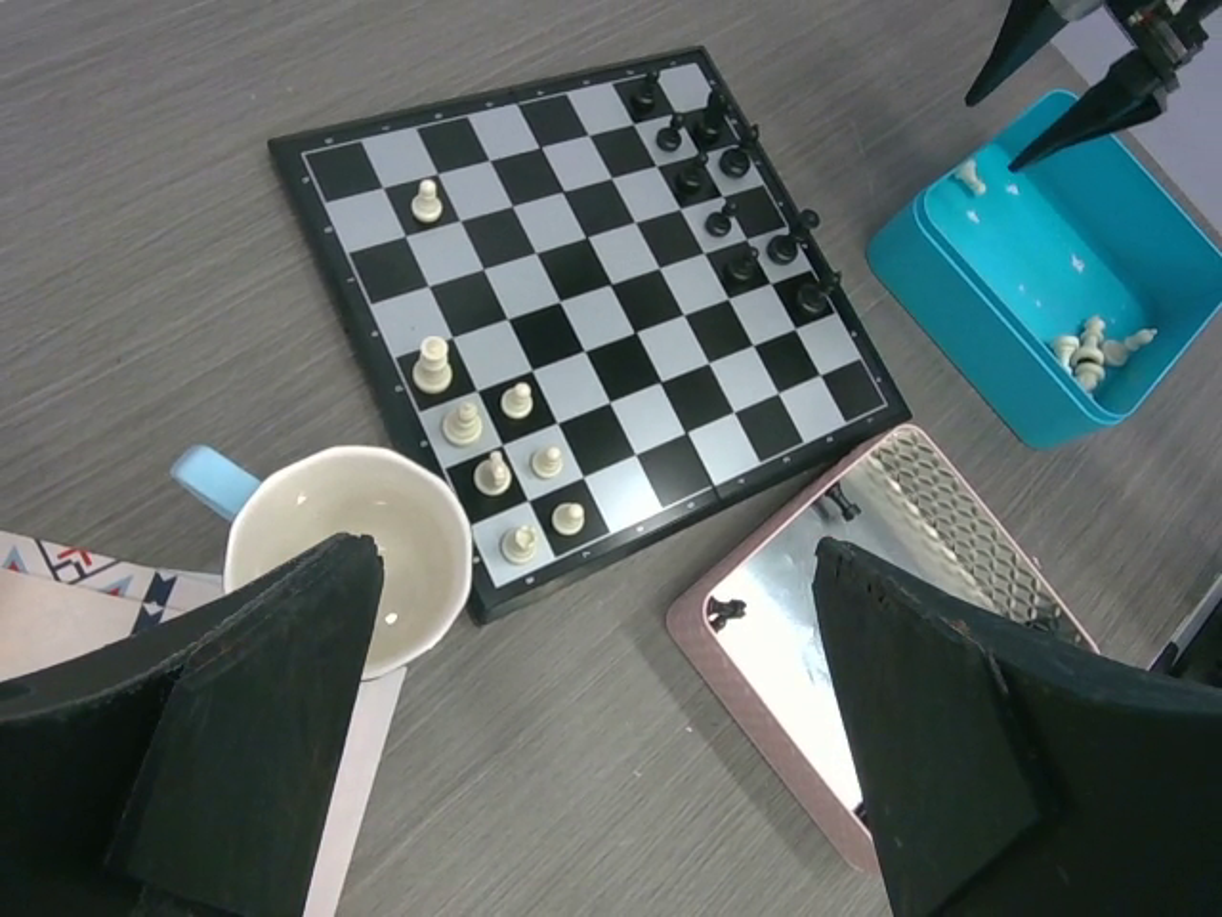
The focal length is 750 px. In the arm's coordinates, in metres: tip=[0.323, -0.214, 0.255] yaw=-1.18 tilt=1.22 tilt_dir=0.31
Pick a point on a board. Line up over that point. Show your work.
Board: at (569, 277)
Where the gripper would land: (490, 654)
Gap right in the image ≈ 0.031 m
Gap up in the image ≈ 0.202 m
Image right, in the arm's axes = (cos(yaw), sin(yaw)) = (cos(-1.18), sin(-1.18)) = (0.381, -0.925)
Image up, in the arm's axes = (-sin(yaw), cos(yaw)) = (0.925, 0.381)
Move = gap right · image right + gap up · image up = 0.031 · (0.381, -0.925) + 0.202 · (0.925, 0.381) = (0.199, 0.048) m
Target = tip + move = (0.323, -0.214) + (0.199, 0.048) = (0.522, -0.166) m
Length of the move = √(0.199² + 0.048²) = 0.205 m
Lined up before moving (within 0.02 m)? 0.205 ≥ 0.02, so no
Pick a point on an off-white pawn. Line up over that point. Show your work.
Off-white pawn: at (516, 402)
Where the gripper would land: (490, 654)
Gap right in the image ≈ 0.005 m
Gap up in the image ≈ 0.121 m
Image right, in the arm's axes = (cos(yaw), sin(yaw)) = (cos(-1.18), sin(-1.18)) = (0.381, -0.925)
Image up, in the arm's axes = (-sin(yaw), cos(yaw)) = (0.925, 0.381)
Move = gap right · image right + gap up · image up = 0.005 · (0.381, -0.925) + 0.121 · (0.925, 0.381) = (0.114, 0.041) m
Target = tip + move = (0.323, -0.214) + (0.114, 0.041) = (0.437, -0.173) m
Length of the move = √(0.114² + 0.041²) = 0.121 m
Lined up before moving (within 0.02 m)? 0.121 ≥ 0.02, so no
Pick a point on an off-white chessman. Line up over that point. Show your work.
Off-white chessman: at (430, 373)
Where the gripper would land: (490, 654)
Gap right in the image ≈ -0.039 m
Gap up in the image ≈ 0.132 m
Image right, in the arm's axes = (cos(yaw), sin(yaw)) = (cos(-1.18), sin(-1.18)) = (0.381, -0.925)
Image up, in the arm's axes = (-sin(yaw), cos(yaw)) = (0.925, 0.381)
Move = gap right · image right + gap up · image up = -0.039 · (0.381, -0.925) + 0.132 · (0.925, 0.381) = (0.107, 0.086) m
Target = tip + move = (0.323, -0.214) + (0.107, 0.086) = (0.430, -0.128) m
Length of the move = √(0.107² + 0.086²) = 0.137 m
Lined up before moving (within 0.02 m)? 0.137 ≥ 0.02, so no
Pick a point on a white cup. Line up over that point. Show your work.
White cup: at (350, 488)
Where the gripper would land: (490, 654)
Gap right in the image ≈ -0.063 m
Gap up in the image ≈ 0.052 m
Image right, in the arm's axes = (cos(yaw), sin(yaw)) = (cos(-1.18), sin(-1.18)) = (0.381, -0.925)
Image up, in the arm's axes = (-sin(yaw), cos(yaw)) = (0.925, 0.381)
Move = gap right · image right + gap up · image up = -0.063 · (0.381, -0.925) + 0.052 · (0.925, 0.381) = (0.024, 0.078) m
Target = tip + move = (0.323, -0.214) + (0.024, 0.078) = (0.347, -0.136) m
Length of the move = √(0.024² + 0.078²) = 0.082 m
Lined up before moving (within 0.02 m)? 0.082 ≥ 0.02, so no
